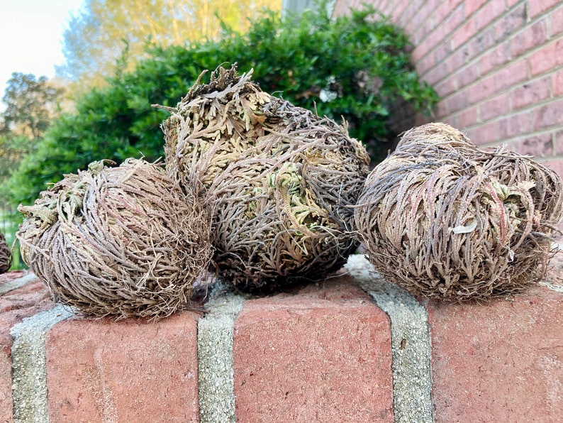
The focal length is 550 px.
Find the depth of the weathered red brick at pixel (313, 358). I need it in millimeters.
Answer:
About 203 mm
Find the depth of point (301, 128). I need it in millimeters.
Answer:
About 231 mm
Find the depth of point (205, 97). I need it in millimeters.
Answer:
About 228 mm
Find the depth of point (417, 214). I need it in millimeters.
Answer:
About 182 mm
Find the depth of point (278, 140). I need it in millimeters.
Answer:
About 226 mm
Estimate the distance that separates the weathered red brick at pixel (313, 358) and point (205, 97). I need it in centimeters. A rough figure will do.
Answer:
About 11 cm
